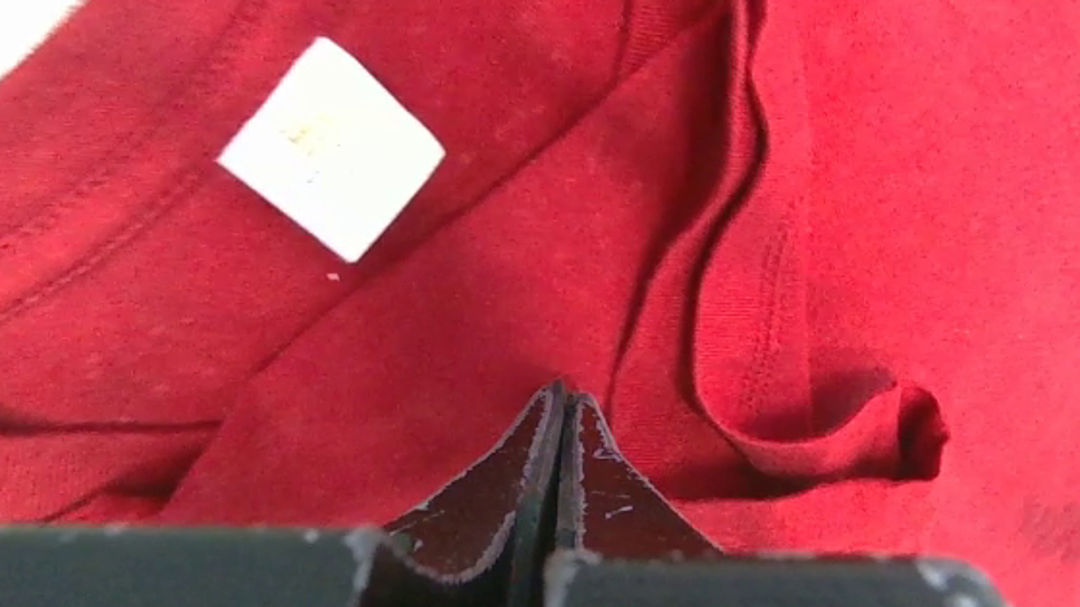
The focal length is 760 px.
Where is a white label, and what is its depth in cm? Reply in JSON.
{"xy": [332, 149], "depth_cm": 12.3}
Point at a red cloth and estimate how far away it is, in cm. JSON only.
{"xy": [828, 139], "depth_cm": 16.3}
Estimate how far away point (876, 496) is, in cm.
18.5
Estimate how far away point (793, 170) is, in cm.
15.7
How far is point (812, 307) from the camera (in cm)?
18.1
